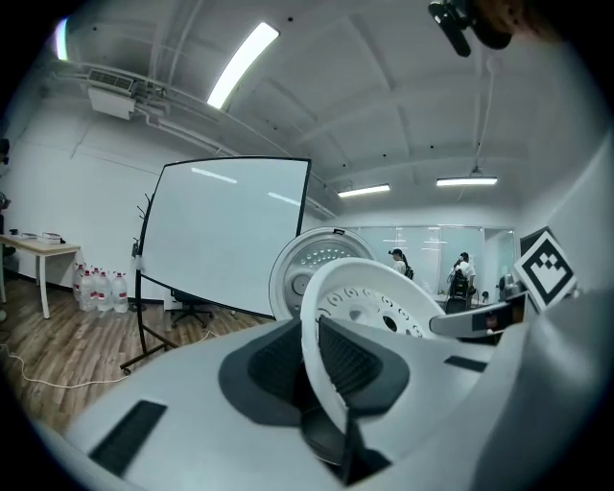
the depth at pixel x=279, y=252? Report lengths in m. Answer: About 0.708 meters.
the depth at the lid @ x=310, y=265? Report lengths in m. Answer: About 0.305 meters.
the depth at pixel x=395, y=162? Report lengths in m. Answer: About 2.692 meters.
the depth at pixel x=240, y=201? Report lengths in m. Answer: About 0.731 meters.
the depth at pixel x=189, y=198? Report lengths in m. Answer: About 0.739 meters.
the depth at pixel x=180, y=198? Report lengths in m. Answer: About 0.740 meters.
